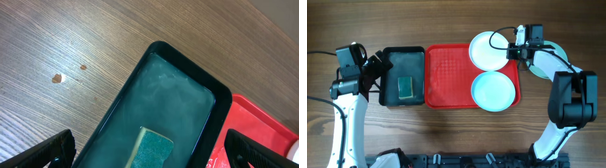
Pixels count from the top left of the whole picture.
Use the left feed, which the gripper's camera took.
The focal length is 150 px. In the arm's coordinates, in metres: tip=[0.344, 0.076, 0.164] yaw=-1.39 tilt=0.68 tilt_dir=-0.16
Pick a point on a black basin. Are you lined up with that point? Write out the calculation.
Black basin: at (219, 100)
Where the gripper would land, going straight down: (122, 121)
Gap right in the image ≈ 0.192 m
Gap up in the image ≈ 0.041 m
Image right, in the arm's axes = (cos(yaw), sin(yaw)) = (cos(-1.39), sin(-1.39)) = (0.180, -0.984)
Image up, in the arm's axes = (-sin(yaw), cos(yaw)) = (0.984, 0.180)
Move = gap right × image right + gap up × image up = 0.192 × (0.180, -0.984) + 0.041 × (0.984, 0.180) = (0.075, -0.182) m
New position = tip + move = (0.344, 0.076) + (0.075, -0.182) = (0.419, -0.106) m
Distance to move = √(0.075² + (-0.182)²) = 0.197 m
Lined up (within 0.02 m)? 0.197 ≥ 0.02, so no
